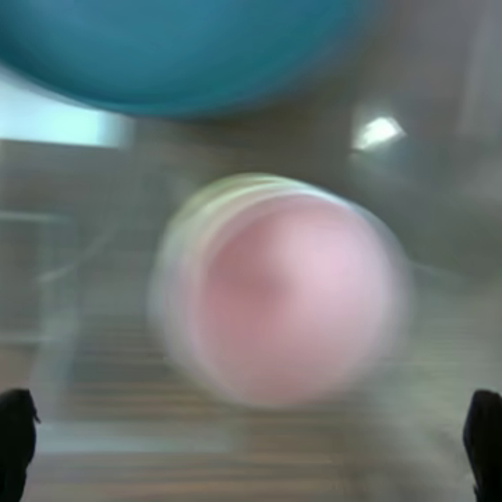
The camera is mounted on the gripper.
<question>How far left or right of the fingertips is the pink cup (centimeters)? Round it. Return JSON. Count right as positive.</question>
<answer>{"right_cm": 1}</answer>
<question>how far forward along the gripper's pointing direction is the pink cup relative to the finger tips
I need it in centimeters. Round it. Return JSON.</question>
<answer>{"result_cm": 6}</answer>
